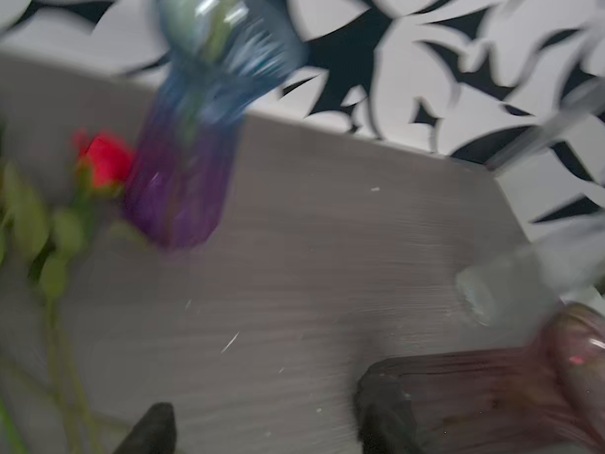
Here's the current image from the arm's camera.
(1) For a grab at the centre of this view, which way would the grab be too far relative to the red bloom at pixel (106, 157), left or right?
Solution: right
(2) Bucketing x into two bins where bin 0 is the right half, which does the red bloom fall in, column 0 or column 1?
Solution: column 1
